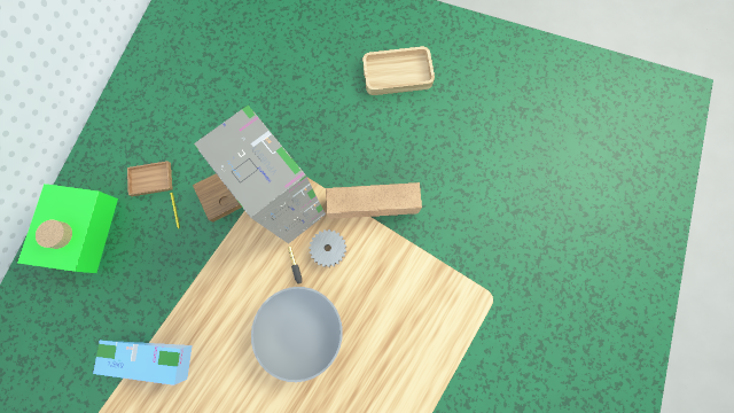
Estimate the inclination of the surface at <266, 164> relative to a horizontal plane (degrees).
0°

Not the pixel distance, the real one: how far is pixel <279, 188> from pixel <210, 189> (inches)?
9.9 inches

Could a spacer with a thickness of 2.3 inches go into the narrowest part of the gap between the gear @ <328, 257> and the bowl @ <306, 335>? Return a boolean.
False

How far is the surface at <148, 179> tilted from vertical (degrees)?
90°

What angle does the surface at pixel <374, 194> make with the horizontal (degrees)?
0°

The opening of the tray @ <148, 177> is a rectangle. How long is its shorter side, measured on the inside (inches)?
1.7 inches

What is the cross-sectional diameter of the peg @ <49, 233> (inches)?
1.5 inches

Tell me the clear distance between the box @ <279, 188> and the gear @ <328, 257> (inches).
0.7 inches

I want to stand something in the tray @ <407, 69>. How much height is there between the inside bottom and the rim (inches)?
0.6 inches

